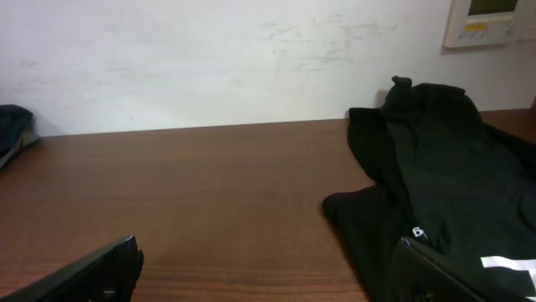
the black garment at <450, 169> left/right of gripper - right
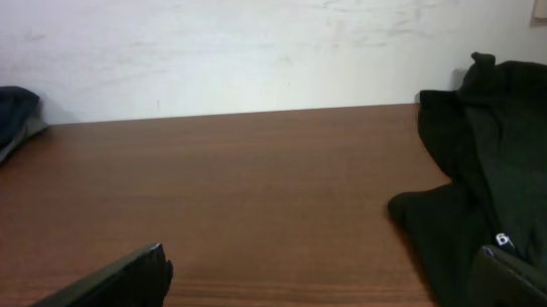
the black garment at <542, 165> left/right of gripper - right
